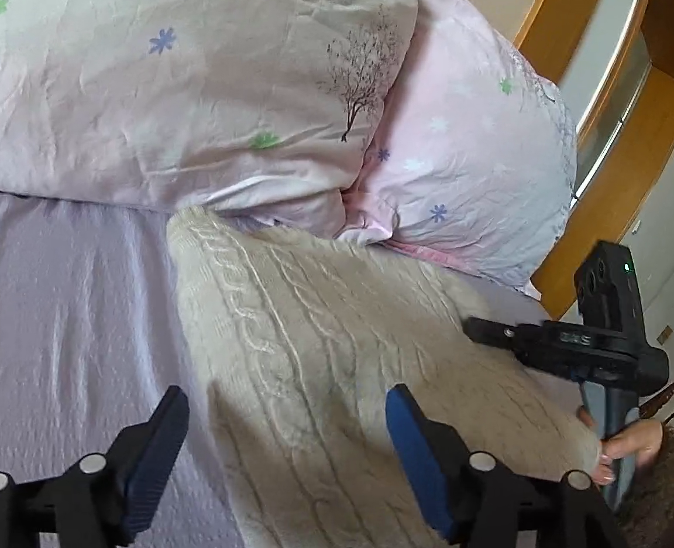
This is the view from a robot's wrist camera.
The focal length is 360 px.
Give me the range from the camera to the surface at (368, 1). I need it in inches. 10.2 inches
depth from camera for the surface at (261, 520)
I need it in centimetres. 9.9 centimetres
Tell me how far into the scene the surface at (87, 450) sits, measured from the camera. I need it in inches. 4.0 inches
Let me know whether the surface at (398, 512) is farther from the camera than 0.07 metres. yep
